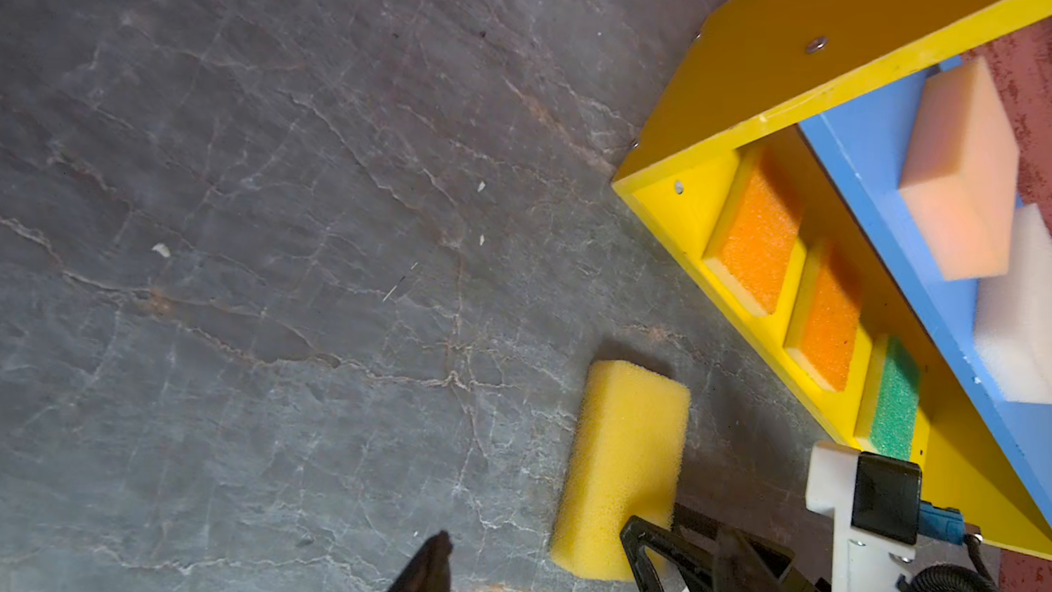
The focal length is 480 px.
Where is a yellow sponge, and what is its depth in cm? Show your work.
Position in the image: (632, 420)
Endpoints: (569, 462), (676, 485)
Apparent span = √((676 - 569)² + (485 - 462)²) = 109 px
Physical span ≈ 7.0 cm
Depth = focal length · physical span / apparent span = 480 · 7.0 / 109 = 30.8 cm
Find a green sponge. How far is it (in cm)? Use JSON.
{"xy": [885, 423], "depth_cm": 45.9}
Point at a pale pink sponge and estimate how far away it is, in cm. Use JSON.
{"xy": [960, 174], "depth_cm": 23.7}
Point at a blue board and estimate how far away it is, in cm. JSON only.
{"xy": [856, 136], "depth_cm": 23.8}
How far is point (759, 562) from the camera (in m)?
0.081
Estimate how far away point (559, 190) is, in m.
0.305
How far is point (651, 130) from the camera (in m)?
0.335
